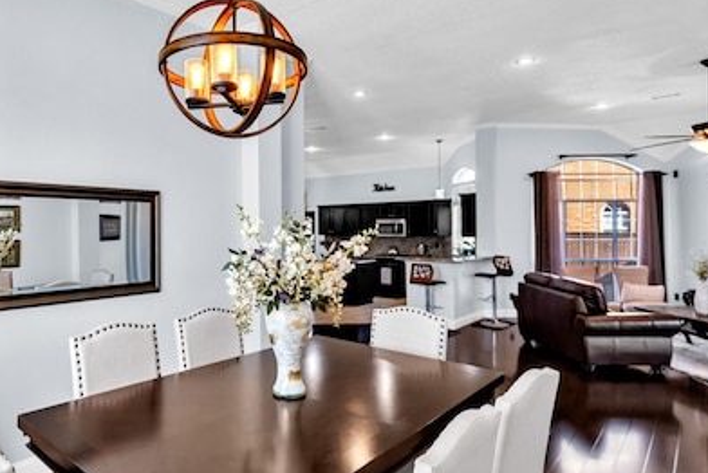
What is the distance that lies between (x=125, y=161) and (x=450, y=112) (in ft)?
16.5

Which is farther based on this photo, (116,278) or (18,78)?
(116,278)

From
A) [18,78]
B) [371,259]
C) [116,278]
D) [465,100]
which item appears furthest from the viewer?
[371,259]

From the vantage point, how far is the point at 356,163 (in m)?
11.0

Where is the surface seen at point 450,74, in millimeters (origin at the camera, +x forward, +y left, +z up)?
(5245, -943, 1670)

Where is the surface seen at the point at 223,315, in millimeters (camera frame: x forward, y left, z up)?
(2562, 720, -425)

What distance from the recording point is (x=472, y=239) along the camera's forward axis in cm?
962

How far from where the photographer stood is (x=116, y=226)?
283 centimetres

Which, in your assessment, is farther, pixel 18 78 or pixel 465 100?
pixel 465 100

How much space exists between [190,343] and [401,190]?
8617 millimetres

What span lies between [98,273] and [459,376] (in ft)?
6.86

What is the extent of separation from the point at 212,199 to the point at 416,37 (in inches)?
84.5

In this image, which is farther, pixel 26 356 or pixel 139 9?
pixel 139 9

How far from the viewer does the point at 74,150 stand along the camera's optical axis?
8.53 feet

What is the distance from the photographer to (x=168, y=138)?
3138mm

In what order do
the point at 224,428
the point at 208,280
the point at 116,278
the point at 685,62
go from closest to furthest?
the point at 224,428
the point at 116,278
the point at 208,280
the point at 685,62

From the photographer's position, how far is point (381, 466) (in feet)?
4.60

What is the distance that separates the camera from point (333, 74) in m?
4.95

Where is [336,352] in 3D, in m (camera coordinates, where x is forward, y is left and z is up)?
(2.50, 0.11, -0.59)

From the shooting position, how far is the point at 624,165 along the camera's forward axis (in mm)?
8396

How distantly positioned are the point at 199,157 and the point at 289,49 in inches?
77.8

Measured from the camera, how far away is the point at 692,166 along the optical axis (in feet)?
26.4

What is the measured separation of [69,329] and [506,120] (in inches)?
260
